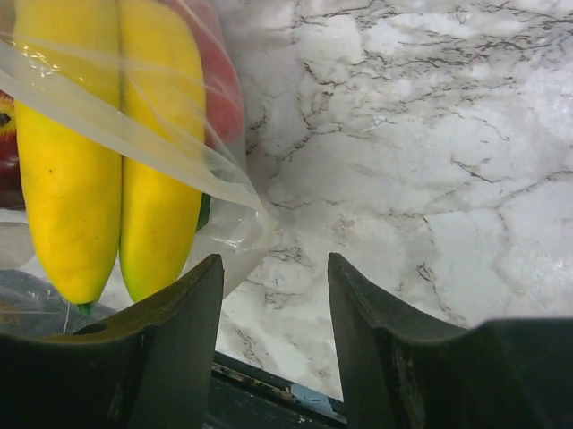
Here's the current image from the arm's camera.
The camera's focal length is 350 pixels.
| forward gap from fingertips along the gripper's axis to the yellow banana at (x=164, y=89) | 0.054 metres |
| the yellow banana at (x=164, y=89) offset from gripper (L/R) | 0.046 metres left |
